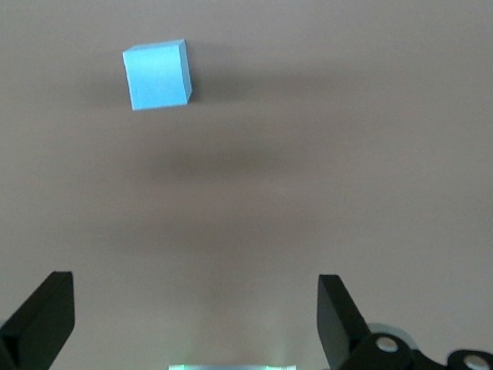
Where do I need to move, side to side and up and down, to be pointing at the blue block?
2.2 inches left, 3.8 inches up

